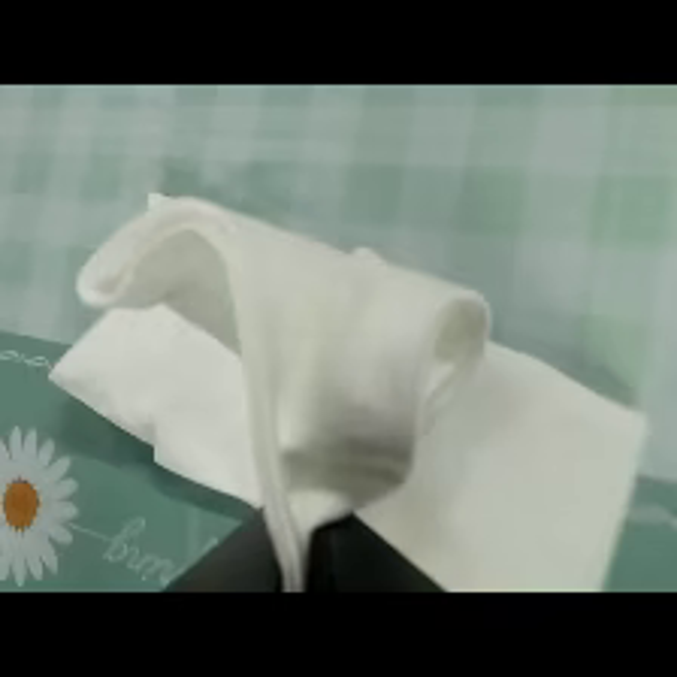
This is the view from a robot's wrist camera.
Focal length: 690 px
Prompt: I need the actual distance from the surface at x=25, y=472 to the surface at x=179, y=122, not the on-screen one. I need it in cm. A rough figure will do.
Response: 31

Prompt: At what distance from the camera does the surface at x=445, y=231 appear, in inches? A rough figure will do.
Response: 17

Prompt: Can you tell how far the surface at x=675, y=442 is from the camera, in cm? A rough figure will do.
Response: 37

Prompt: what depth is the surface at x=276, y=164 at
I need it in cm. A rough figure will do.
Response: 50

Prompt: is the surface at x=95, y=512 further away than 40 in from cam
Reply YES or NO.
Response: NO

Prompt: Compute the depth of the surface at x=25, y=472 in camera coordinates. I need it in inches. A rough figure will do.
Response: 23

